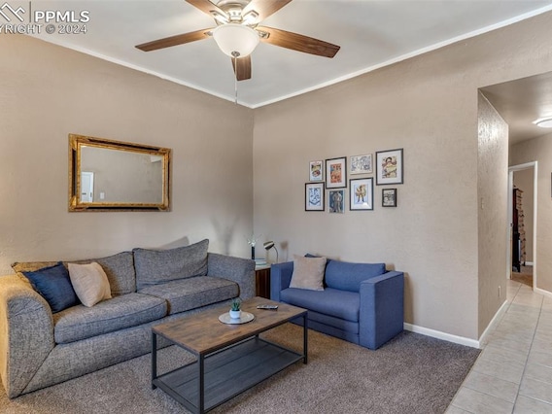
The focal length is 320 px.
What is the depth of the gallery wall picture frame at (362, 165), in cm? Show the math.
Edge pixels: (349, 164), (373, 164)
True size ≈ 28.6 cm
Size in the image = 373 - 349 = 24 px
Distance = focal length · true size / size in the image = 320 · 28.6 / 24 = 381.3 cm
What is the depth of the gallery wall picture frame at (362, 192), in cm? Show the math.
Edge pixels: (361, 178), (361, 210)
True size ≈ 38.7 cm
Size in the image = 210 - 178 = 32 px
Distance = focal length · true size / size in the image = 320 · 38.7 / 32 = 387.0 cm
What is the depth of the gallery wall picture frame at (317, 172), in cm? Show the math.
Edge pixels: (316, 160), (316, 181)
True size ≈ 27.6 cm
Size in the image = 181 - 160 = 21 px
Distance = focal length · true size / size in the image = 320 · 27.6 / 21 = 420.6 cm
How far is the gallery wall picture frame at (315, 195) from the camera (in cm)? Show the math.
Edge pixels: (314, 182), (314, 211)
True size ≈ 38.4 cm
Size in the image = 211 - 182 = 29 px
Distance = focal length · true size / size in the image = 320 · 38.4 / 29 = 423.7 cm
